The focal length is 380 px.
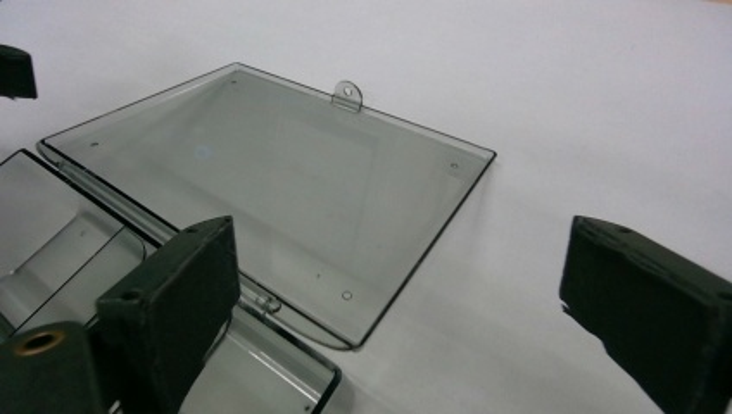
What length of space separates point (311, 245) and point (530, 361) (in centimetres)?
10.0

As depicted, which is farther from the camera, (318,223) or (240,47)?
(240,47)

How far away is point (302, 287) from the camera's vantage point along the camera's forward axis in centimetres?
16.2

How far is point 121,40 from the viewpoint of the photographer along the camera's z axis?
294 millimetres

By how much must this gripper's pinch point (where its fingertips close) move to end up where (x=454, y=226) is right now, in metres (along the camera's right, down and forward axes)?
(0.032, 0.000, 0.056)

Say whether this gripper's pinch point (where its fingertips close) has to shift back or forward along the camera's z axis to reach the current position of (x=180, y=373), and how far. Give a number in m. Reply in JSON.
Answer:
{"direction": "back", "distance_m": 0.047}

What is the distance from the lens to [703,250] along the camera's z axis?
0.15 metres

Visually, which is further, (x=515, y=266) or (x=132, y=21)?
(x=132, y=21)

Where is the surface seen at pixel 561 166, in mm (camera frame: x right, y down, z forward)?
(94, -20, 178)

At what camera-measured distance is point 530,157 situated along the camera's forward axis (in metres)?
0.18

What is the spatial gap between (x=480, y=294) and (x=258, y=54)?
0.22 meters

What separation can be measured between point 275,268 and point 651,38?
0.813 feet

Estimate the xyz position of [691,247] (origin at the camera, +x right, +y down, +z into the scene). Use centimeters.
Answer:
(13.2, 1.6, 15.0)

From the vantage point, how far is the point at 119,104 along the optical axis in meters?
0.25

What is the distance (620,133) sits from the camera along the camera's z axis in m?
0.18

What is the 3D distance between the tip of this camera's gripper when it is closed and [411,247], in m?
0.06

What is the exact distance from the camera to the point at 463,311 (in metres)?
0.15

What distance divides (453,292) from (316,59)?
0.581ft

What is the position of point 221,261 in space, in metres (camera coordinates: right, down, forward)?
(-0.032, 0.012, 0.084)

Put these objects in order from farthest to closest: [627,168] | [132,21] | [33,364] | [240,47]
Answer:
[132,21] > [240,47] > [627,168] > [33,364]

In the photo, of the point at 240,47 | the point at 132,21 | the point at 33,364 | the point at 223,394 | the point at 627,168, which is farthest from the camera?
the point at 132,21

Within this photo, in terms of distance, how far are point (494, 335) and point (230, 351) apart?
0.10 meters

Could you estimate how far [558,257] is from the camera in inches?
6.10

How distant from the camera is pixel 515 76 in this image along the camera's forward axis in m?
0.21

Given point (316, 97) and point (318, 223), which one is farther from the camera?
point (316, 97)

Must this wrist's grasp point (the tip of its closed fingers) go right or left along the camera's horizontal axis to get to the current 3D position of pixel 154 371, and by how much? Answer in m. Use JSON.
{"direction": "left", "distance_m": 0.043}
